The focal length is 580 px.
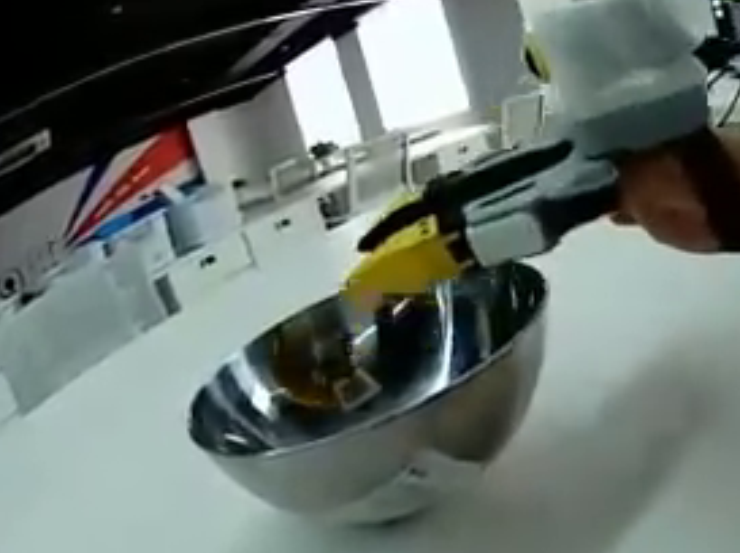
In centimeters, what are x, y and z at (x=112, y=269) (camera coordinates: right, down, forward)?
(-69.7, -5.0, 143.5)

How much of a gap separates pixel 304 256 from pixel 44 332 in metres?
0.794

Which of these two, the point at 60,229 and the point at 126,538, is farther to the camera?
the point at 60,229

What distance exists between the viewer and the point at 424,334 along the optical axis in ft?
1.155

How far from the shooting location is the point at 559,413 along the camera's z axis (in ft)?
1.060

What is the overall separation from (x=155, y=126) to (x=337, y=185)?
16.667 ft

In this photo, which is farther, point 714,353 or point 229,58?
point 229,58

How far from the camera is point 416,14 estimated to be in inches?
211.29

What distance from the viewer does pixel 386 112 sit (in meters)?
6.088

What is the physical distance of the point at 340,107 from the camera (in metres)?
6.442

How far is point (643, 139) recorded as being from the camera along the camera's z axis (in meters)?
0.220

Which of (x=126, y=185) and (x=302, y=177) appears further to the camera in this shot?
(x=126, y=185)

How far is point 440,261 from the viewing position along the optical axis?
0.268 meters

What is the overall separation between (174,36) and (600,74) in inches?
225.70

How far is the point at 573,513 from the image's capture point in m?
0.238

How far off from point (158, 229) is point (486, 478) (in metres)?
2.357

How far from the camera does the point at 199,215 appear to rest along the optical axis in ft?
8.162

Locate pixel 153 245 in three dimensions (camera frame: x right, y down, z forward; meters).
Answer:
(-0.946, -0.169, 2.367)

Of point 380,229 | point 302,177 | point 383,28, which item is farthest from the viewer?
point 383,28

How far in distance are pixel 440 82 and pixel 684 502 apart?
18.329 feet

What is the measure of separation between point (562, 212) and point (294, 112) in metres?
7.123

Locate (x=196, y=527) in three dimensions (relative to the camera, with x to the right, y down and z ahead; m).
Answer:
(-0.129, 0.162, 0.360)

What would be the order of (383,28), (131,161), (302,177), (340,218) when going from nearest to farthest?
(340,218) → (302,177) → (383,28) → (131,161)
